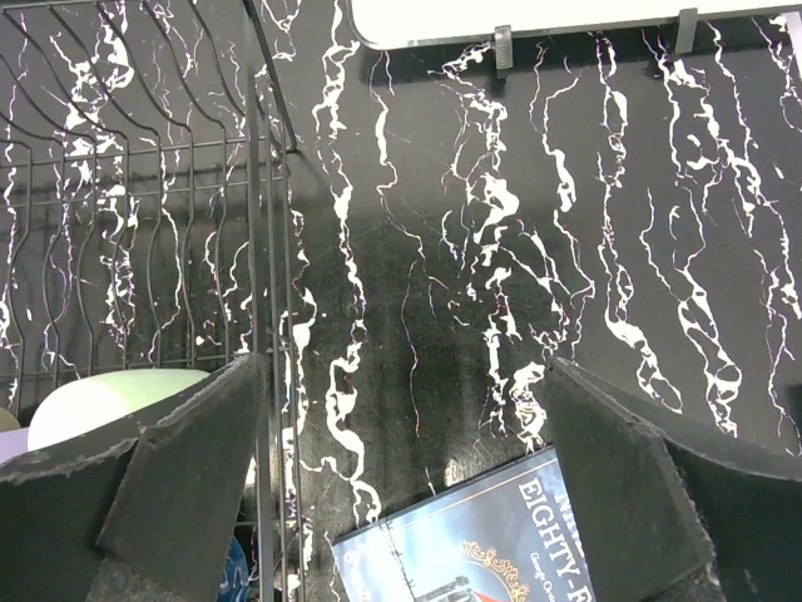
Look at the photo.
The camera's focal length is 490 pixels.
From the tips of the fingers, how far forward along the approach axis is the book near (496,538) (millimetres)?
10 mm.
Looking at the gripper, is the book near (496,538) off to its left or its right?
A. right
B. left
A
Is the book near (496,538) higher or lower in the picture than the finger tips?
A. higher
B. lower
B
